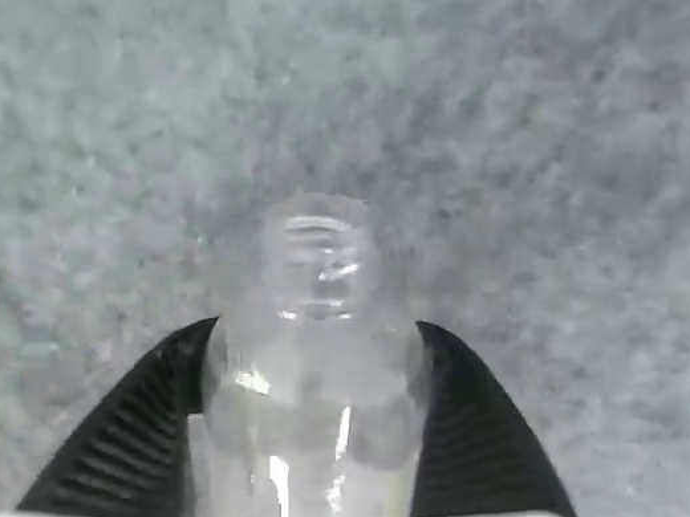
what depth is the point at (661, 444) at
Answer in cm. 16.2
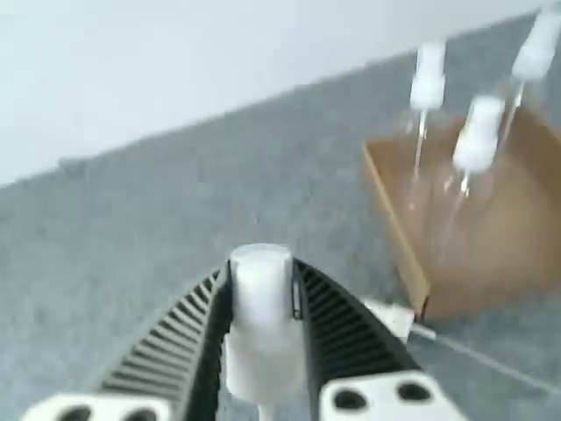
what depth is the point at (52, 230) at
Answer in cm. 49.4
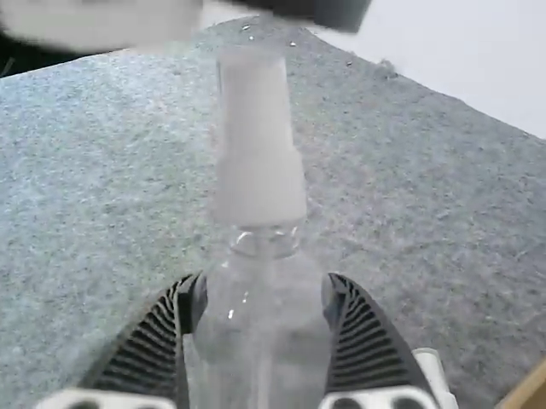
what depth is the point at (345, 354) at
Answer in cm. 9.0
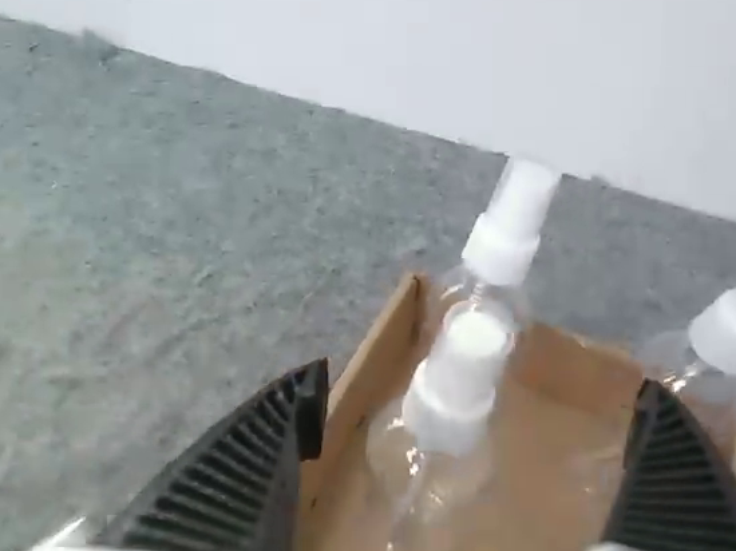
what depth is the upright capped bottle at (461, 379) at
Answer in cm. 19.4
